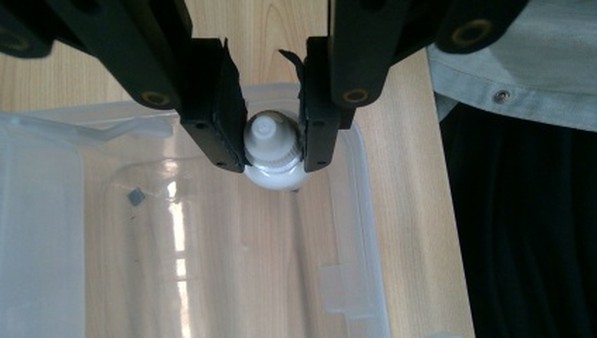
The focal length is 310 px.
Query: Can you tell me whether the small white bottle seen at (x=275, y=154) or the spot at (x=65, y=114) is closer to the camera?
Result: the small white bottle seen at (x=275, y=154)
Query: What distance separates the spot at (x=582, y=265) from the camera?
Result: about 193 mm
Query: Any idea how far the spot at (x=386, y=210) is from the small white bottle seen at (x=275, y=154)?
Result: about 153 mm
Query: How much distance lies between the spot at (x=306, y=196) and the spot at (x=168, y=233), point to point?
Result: about 107 mm
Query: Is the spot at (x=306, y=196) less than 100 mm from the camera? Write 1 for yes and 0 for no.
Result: 0
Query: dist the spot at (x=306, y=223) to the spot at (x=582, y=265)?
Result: about 179 mm
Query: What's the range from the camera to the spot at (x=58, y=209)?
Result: about 232 mm
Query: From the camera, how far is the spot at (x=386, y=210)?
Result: about 226 mm
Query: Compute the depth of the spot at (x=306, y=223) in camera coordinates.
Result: about 226 mm
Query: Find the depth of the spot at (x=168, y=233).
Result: about 228 mm
